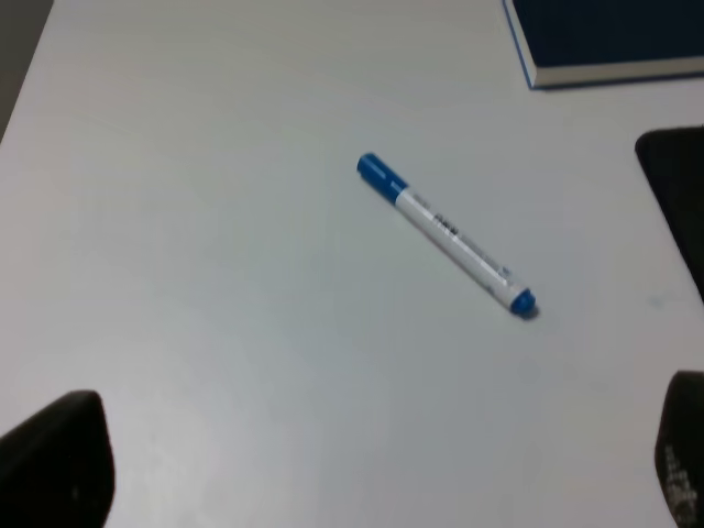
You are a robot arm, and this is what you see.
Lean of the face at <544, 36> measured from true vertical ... 89 degrees
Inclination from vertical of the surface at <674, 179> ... 89 degrees
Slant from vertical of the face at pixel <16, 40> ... 89 degrees
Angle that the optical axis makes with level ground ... 59 degrees
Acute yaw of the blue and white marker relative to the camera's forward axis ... 41 degrees
